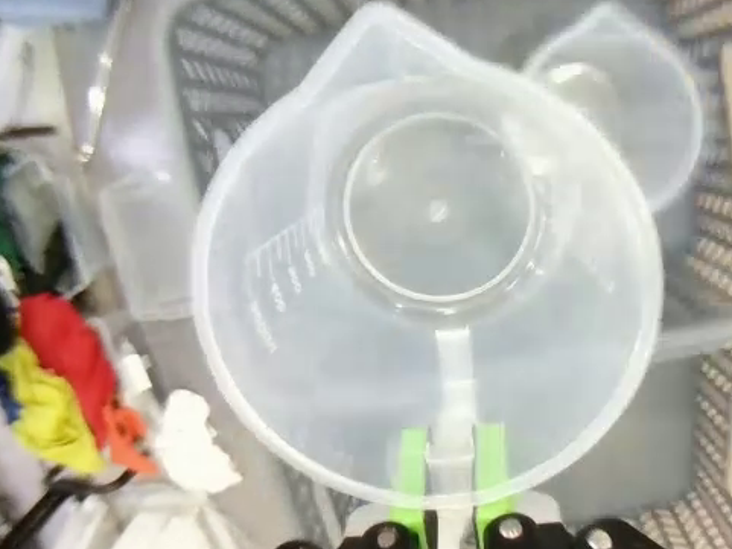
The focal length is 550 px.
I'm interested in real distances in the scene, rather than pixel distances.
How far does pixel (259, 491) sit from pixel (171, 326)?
Approximately 0.56 m

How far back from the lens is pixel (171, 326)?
Approximately 1.44 m

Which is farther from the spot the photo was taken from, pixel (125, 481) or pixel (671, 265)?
Pixel (125, 481)

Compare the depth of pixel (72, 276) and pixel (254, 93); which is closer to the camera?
Pixel (254, 93)

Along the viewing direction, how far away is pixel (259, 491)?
Approximately 1.55 m

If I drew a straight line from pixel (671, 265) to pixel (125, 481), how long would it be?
Approximately 1.61 m

